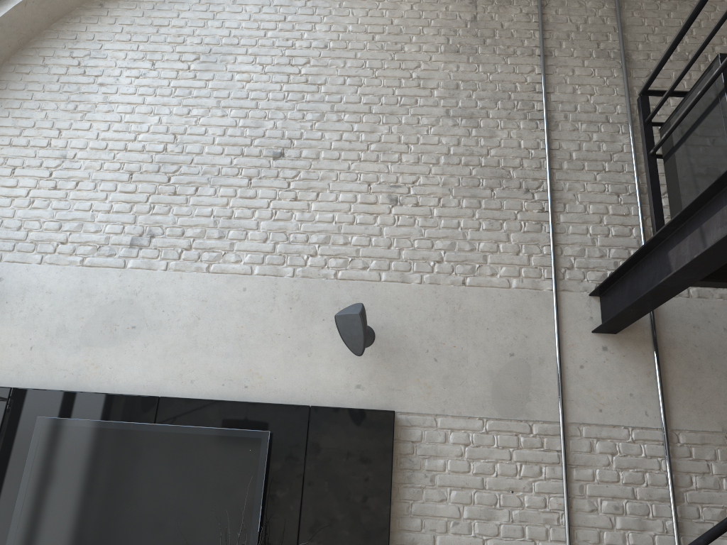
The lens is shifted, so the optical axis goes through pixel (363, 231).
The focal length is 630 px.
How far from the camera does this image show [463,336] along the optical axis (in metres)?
3.80

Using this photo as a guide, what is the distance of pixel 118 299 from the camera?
3937mm

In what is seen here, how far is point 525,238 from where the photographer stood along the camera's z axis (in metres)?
4.02

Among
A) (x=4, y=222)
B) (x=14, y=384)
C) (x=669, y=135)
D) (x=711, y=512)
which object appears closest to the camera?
(x=669, y=135)

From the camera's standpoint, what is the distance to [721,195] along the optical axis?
248 centimetres

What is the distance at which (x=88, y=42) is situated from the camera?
4695 mm

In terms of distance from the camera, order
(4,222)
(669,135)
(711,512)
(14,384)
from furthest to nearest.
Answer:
(4,222) → (14,384) → (711,512) → (669,135)

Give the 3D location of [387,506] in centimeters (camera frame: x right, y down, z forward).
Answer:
(13, 147, 337)

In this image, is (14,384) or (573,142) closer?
(14,384)

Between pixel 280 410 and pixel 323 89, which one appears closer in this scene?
pixel 280 410

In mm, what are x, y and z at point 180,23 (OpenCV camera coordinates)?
(-1379, -1569, 4740)

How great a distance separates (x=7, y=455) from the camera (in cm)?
351

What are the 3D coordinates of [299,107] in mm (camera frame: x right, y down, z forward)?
(-449, -877, 4435)

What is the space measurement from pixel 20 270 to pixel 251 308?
1.53 m

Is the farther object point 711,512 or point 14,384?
point 14,384

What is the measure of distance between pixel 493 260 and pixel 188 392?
2026 mm

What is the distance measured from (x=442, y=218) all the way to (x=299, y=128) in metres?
1.19

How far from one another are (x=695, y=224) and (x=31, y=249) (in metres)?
3.84

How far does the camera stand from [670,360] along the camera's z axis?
146 inches

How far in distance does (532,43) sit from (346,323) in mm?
2537

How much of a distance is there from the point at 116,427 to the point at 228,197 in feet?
5.14

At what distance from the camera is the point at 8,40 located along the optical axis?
15.0ft

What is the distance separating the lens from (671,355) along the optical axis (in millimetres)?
3722
